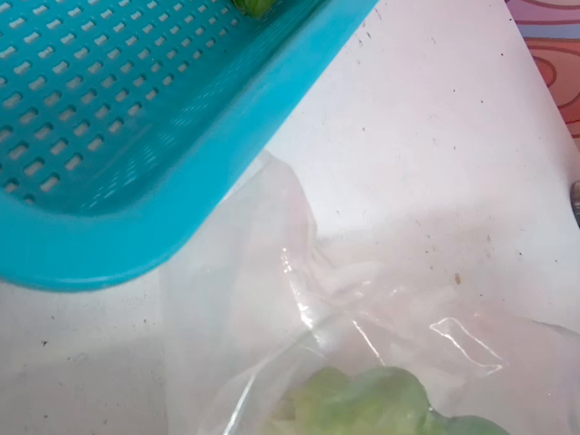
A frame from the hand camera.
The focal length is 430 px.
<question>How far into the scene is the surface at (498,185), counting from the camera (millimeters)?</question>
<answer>Measured from the camera, the surface at (498,185) is 423 millimeters away.</answer>
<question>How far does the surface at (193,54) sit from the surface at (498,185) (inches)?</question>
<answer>The estimated distance from the surface at (193,54) to the surface at (498,185) is 12 inches.</answer>
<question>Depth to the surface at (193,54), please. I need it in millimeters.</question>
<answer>From the viewpoint of this photo, the surface at (193,54) is 251 millimeters away.</answer>
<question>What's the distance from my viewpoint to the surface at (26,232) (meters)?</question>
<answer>The distance between the lens and the surface at (26,232) is 0.07 meters.</answer>
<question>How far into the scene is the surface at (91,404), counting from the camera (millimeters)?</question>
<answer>The surface at (91,404) appears at a camera distance of 150 millimeters.</answer>
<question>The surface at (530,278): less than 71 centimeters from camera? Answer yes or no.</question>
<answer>Yes</answer>
